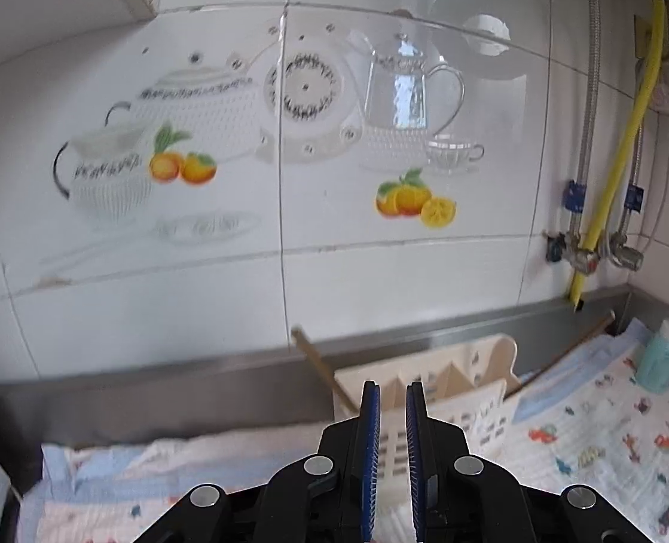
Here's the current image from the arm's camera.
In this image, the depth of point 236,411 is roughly 38.8 centimetres.
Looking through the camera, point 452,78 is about 34.6 centimetres away.
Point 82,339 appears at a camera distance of 33.6 centimetres.
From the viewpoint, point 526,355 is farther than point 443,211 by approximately 9.3 centimetres.
